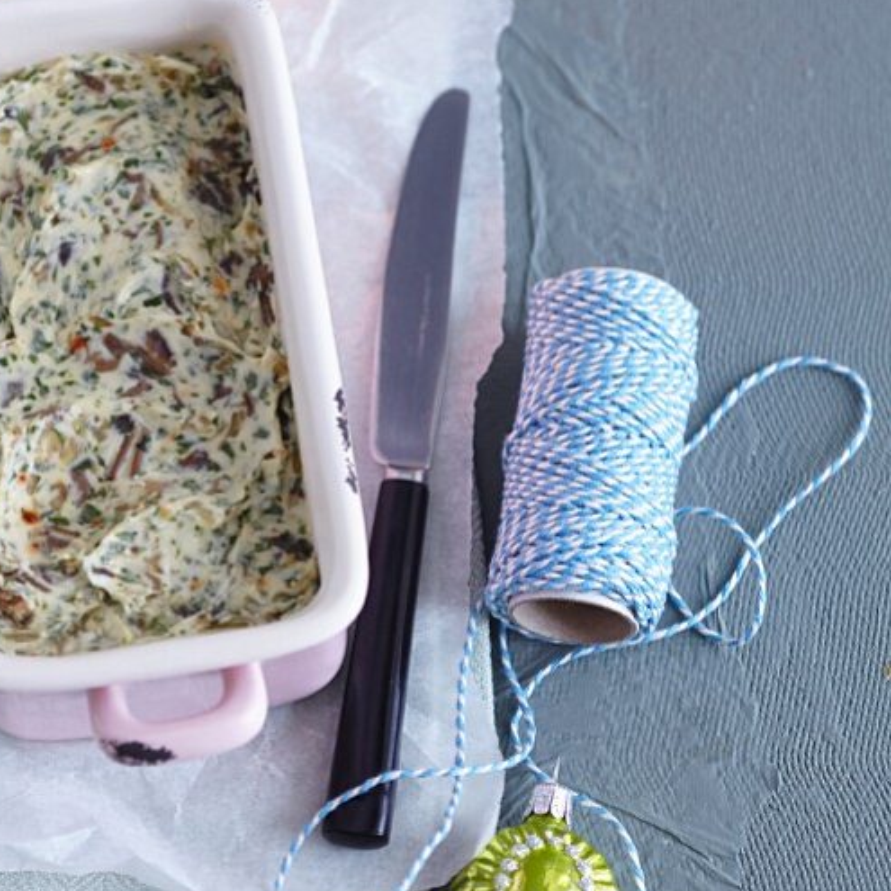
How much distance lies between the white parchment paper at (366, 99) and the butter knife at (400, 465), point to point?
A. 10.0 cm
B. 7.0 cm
A.
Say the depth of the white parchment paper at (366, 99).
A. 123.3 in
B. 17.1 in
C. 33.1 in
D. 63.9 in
C.
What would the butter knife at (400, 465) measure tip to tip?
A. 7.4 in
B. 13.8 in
A.
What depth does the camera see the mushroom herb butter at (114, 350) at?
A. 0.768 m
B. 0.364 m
A.
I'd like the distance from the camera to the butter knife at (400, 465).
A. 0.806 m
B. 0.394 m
A.
